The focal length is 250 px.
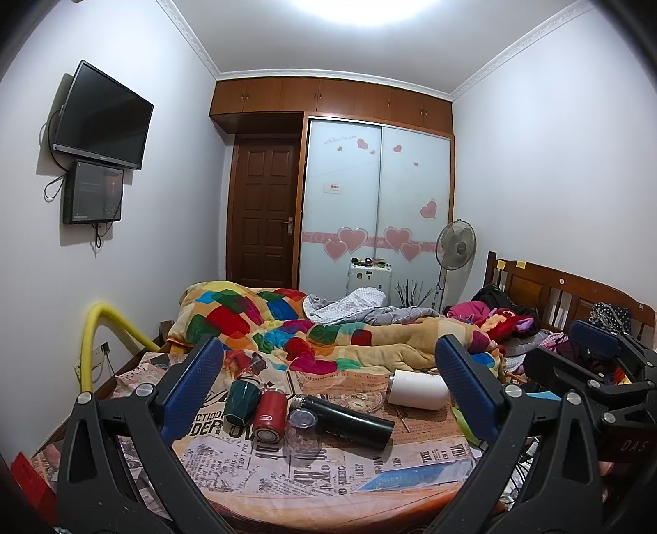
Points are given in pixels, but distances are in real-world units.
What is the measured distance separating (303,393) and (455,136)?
8.864ft

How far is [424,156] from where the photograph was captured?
7.396 feet

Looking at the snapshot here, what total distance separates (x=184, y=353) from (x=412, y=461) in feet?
2.804

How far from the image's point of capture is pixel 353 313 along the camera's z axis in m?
1.156

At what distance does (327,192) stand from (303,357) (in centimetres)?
178.6

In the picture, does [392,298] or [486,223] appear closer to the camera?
[486,223]

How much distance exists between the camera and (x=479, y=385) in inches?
2.81

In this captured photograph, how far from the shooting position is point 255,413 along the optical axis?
447 mm

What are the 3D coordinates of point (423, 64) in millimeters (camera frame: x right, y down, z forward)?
(848, -1811, 1622)

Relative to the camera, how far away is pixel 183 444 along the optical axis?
0.366m

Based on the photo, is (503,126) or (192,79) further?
(192,79)

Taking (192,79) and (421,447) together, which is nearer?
(421,447)

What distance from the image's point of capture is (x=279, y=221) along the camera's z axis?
2899mm

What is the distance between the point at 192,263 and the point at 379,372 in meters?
2.082

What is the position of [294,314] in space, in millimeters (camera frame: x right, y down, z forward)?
(-175, 248, 1245)

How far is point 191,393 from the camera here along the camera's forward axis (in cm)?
7.6

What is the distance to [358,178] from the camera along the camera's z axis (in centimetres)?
228.4

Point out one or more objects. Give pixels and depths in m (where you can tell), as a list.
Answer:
- dark green cup [241,401]: 0.433 m
- white cup [419,388]: 0.477 m
- yellow pipe [88,340]
- colourful quilt [288,325]: 1.095 m
- long black flask [345,419]: 0.404 m
- clear glass [303,431]
